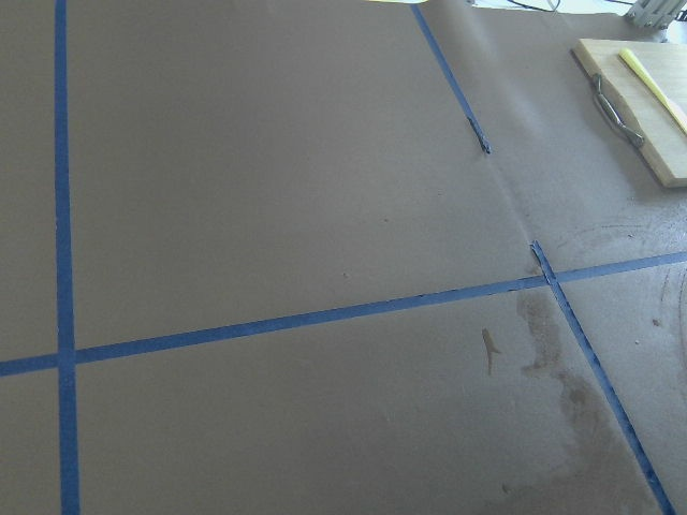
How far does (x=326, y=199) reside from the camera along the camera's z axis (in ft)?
1.464

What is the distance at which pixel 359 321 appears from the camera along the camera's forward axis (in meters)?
0.394

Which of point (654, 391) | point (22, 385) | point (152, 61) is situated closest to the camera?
point (22, 385)

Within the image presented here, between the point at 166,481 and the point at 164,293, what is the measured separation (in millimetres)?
129

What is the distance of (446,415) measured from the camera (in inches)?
14.66

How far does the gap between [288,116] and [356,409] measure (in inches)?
11.20

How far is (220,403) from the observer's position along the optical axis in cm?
33.9

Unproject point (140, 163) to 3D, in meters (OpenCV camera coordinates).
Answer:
(-0.171, -0.081, 0.418)

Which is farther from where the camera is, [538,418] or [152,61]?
[152,61]

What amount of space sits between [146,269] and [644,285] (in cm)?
45.6

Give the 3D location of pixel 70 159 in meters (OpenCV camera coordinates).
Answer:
(-0.222, -0.082, 0.404)

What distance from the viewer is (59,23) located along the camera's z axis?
47.5 centimetres

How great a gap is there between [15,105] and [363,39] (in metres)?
0.359

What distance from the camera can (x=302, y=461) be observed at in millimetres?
333

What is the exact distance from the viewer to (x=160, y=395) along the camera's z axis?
1.090ft

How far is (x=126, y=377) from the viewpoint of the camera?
332 millimetres

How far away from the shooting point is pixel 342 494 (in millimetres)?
329

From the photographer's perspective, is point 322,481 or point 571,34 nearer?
point 322,481

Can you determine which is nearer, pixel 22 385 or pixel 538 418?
pixel 22 385

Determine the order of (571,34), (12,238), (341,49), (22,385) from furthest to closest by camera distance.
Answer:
(571,34)
(341,49)
(12,238)
(22,385)

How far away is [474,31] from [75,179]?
19.90 inches

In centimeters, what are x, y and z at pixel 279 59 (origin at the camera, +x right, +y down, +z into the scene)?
(-6.7, -21.0, 52.3)

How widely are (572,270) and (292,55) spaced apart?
0.360 metres
